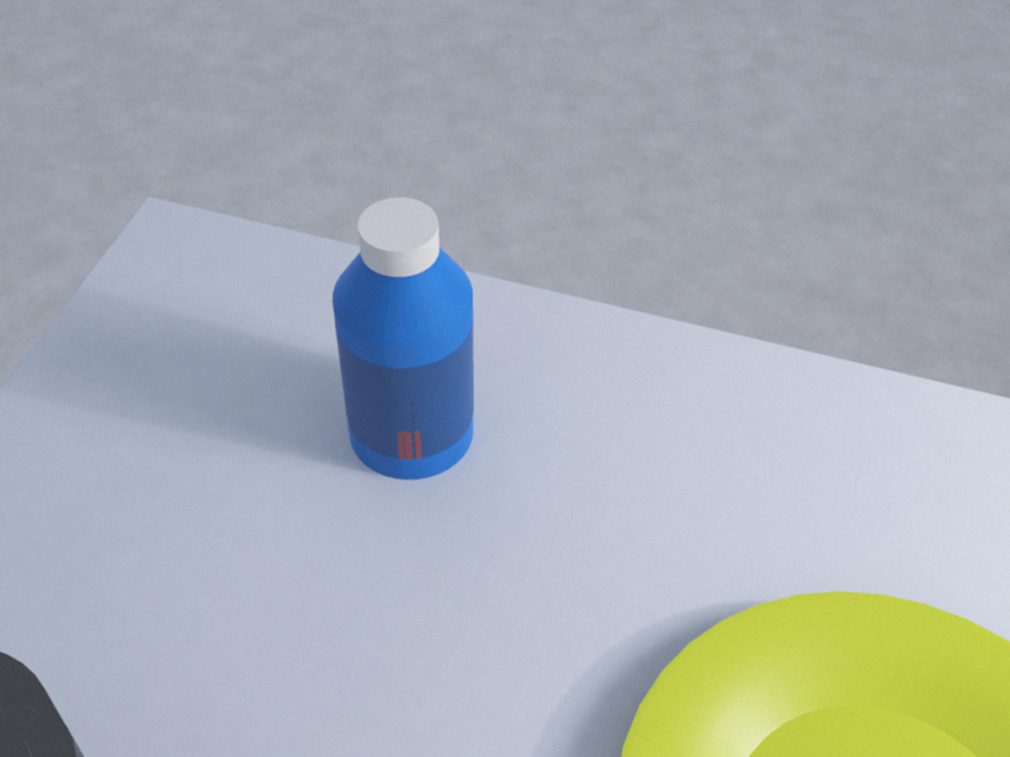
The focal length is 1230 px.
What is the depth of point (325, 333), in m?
0.593
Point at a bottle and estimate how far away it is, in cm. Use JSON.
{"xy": [406, 344], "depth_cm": 47.1}
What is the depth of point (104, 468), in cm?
53.8
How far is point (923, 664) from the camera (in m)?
0.470
